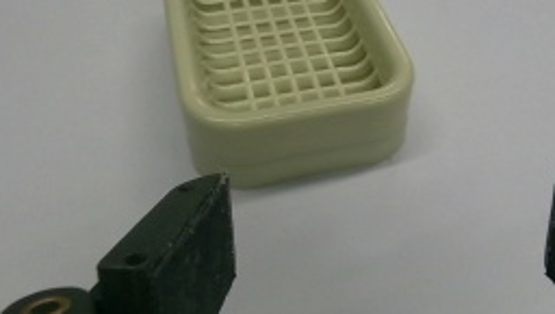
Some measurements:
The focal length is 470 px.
Does the camera see the surface at (293, 159) from a shorter distance than the soap dish located at (285, 55)? Yes or no?

Yes

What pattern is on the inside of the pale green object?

It has a grid of crossing bars with small gaps between them.

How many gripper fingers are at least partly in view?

Two fingers

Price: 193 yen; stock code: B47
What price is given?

193 yen

Which of the two, the surface at (462, 115) or the surface at (319, 215), is further from the camera? Reply in plain English.

The more distant is the surface at (462, 115).

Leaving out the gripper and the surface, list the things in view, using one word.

Dish

Would the surface at (365, 256) be farther from the viewpoint than the surface at (484, 61)? Yes or no?

No

